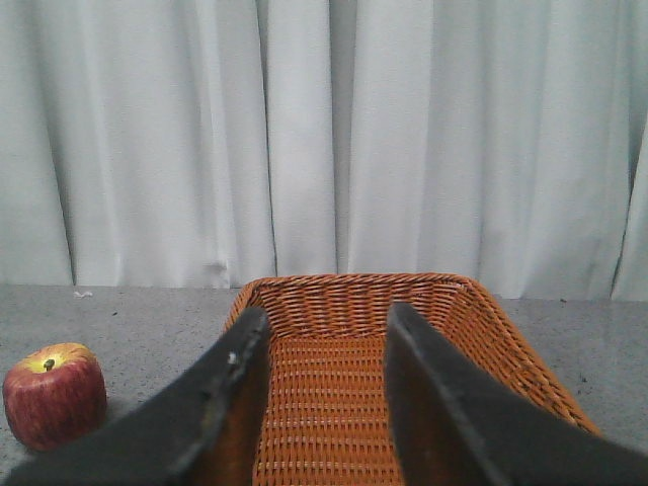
Need to know if the spot at pixel (x=146, y=410) is further from the camera than the spot at pixel (x=592, y=368). Return JSON.
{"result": false}
Using depth, how far is the spot at pixel (x=17, y=239) from the spot at pixel (x=124, y=52)? Use cm. Return JSON.
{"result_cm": 29.3}
What's the z-distance of the spot at pixel (x=17, y=239) from the camera? Use cm. Return JSON.
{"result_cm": 67.1}
how far away is the spot at pixel (x=124, y=52) from the camera in this shot
Use cm. Return JSON.
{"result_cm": 59.0}
